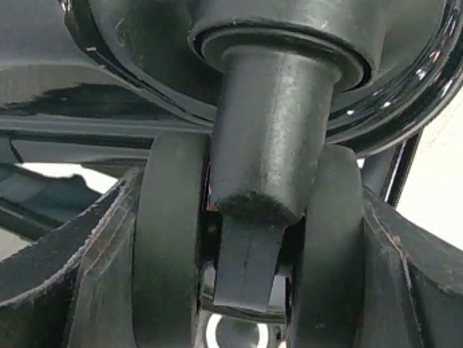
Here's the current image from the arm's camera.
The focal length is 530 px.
Which way should the end effector shift to line up with the double caster wheel at 327,277, left or right?
Answer: Right
distance camera the double caster wheel at 327,277
Answer: 11.0 centimetres
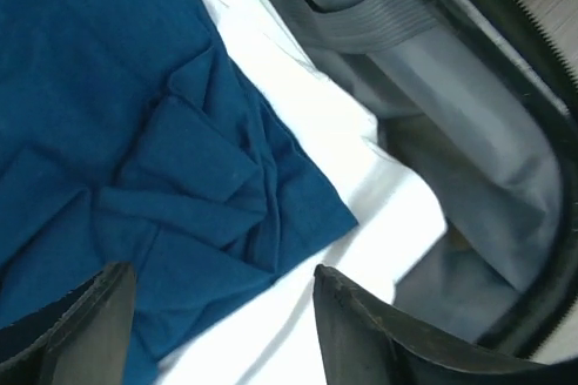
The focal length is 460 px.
Which way should the end effector shift to line up with the blue garment at 74,128, left or right?
Answer: Left
distance camera the blue garment at 74,128
Answer: 19.5 centimetres
